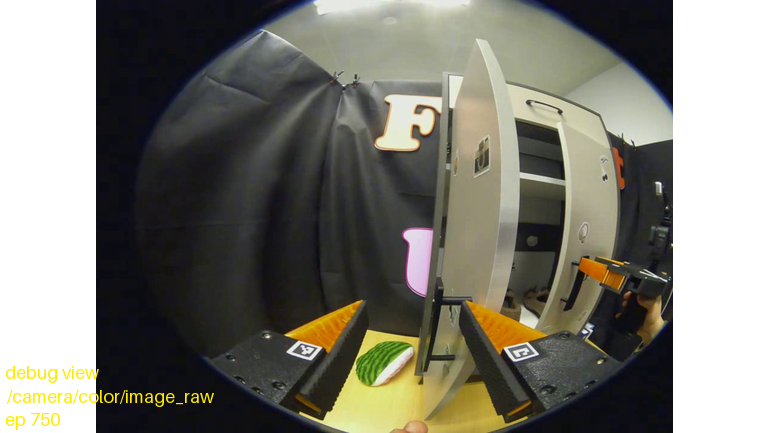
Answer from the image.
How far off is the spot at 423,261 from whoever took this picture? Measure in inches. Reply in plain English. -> In camera coordinates, the spot at 423,261 has a depth of 27.1 in.
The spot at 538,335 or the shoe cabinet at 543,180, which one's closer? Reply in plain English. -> Looking at the shoe cabinet at 543,180 and the spot at 538,335, the camera sits closer to the spot at 538,335.
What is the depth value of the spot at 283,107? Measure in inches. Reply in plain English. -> The estimated depth of the spot at 283,107 from the camera is 22.0 in.
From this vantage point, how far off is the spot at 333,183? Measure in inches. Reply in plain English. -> From the viewpoint of this photo, the spot at 333,183 is 30.8 in away.
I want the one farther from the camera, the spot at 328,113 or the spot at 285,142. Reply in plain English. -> Seen from the camera, of the spot at 328,113 and the spot at 285,142 the further one is the spot at 328,113.
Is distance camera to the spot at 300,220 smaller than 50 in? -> yes
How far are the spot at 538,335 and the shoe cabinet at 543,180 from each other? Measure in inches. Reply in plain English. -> The distance separating the spot at 538,335 and the shoe cabinet at 543,180 is roughly 16.7 in.
